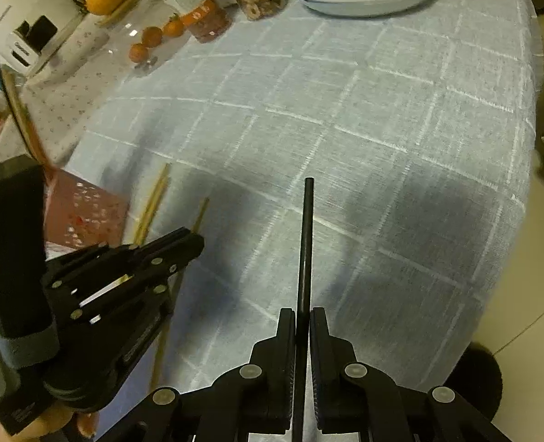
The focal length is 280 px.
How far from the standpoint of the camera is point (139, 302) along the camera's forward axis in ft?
0.421

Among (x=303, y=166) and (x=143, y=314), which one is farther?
(x=303, y=166)

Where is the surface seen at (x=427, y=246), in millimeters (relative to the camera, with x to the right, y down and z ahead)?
(94, 14, 153)

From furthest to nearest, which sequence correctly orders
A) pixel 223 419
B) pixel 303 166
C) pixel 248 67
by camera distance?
pixel 248 67, pixel 303 166, pixel 223 419

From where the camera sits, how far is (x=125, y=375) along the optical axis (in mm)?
99

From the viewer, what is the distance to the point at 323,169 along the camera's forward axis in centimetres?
19.9

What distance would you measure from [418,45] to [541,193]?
355 mm

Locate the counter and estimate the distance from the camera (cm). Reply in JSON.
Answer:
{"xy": [393, 115], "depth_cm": 18.7}

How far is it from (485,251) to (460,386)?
263mm

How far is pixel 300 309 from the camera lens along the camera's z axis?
117 millimetres

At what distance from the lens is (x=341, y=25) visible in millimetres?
242

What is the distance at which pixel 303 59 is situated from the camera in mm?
244

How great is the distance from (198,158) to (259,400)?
228 mm

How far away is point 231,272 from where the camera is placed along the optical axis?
0.673 feet

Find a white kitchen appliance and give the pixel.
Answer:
[23, 28]

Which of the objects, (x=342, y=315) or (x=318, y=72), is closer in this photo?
(x=342, y=315)

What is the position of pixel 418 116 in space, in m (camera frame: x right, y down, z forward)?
(0.106, -0.080, 0.178)

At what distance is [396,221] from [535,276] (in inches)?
14.09

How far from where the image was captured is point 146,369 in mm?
216
